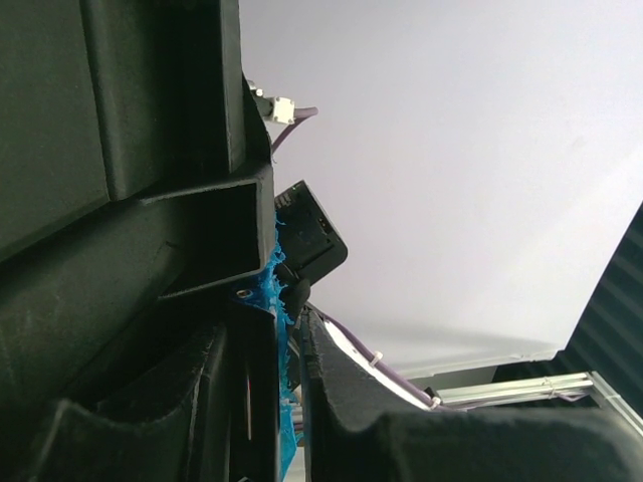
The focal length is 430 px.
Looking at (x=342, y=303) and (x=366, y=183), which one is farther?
(x=342, y=303)

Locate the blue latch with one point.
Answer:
[273, 286]

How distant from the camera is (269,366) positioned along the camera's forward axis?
0.118 m

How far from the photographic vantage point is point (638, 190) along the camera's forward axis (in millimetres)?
765

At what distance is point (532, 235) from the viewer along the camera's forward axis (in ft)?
2.490

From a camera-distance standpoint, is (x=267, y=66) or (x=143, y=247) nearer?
(x=143, y=247)

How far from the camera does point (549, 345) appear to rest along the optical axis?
922 millimetres

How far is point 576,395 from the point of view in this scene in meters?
1.026

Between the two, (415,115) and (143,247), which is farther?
(415,115)

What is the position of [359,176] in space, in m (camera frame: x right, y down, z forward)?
(0.054, -0.094, 0.631)

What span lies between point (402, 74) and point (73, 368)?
0.566 meters

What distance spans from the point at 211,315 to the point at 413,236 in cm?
61.0

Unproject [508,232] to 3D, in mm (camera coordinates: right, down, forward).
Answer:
(316, -14, 746)

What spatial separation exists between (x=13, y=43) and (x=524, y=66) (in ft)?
2.179

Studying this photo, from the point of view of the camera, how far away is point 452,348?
0.859m

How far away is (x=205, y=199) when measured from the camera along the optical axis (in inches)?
5.09

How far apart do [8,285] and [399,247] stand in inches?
26.20

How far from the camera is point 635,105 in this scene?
682 mm
